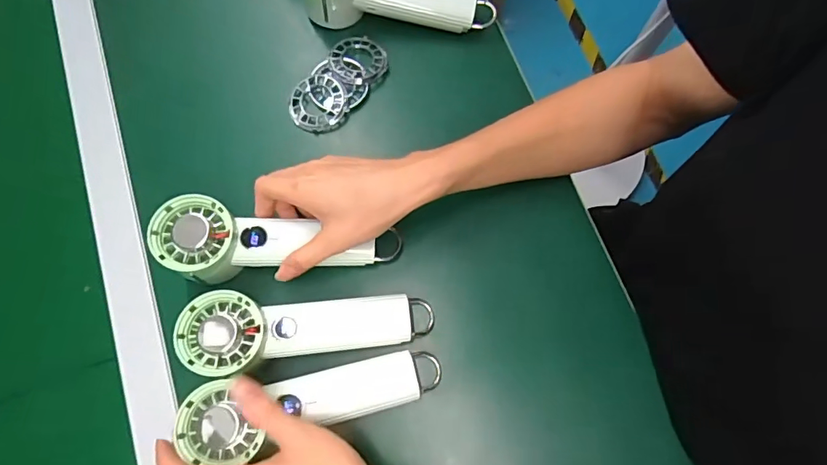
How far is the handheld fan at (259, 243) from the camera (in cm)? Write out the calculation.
Endpoints: (152, 214), (393, 260)
Physical size ~ 21.0 cm
Apparent size = sqrt((393 - 152)**2 + (260 - 214)**2) = 245 px
Focal length ~ 480 px
Distance from the camera = focal length * physical size / apparent size = 480 * 21.0 / 245 = 41.1 cm
